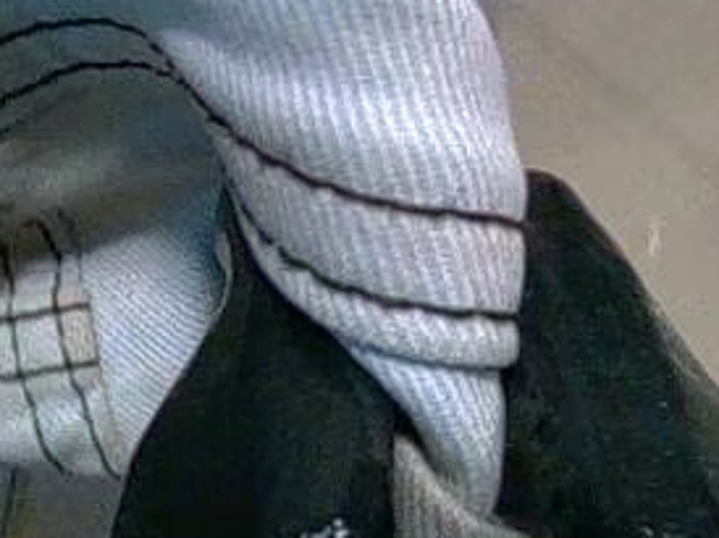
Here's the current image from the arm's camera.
**Question:** Depth to the surface at <171, 460>, please. [centimeters]
**Answer:** Roughly 6.3 cm from the viewpoint.

**Question:** What is the distance between the camera and the surface at <513, 195>? [centimeters]
**Answer:** 6.5 cm.

**Question:** Camera-to-surface at <473, 74> range? [centimeters]
**Answer:** Depth: 6.2 cm.

**Question:** I want to know how far the surface at <513, 195> is from the surface at <473, 74>. [centimeters]
**Answer:** About 0.8 cm.

**Question:** distance camera the surface at <205, 6>
[centimeters]
**Answer:** Its depth is about 6.0 cm.

**Question:** How far off is the surface at <510, 339> from whoever took this picture? [centimeters]
**Answer:** It's 6.6 cm away.

**Question:** Is the surface at <408, 415> in excess of 10 cm from the lens? Write 1 for yes and 0 for no.
**Answer:** 0

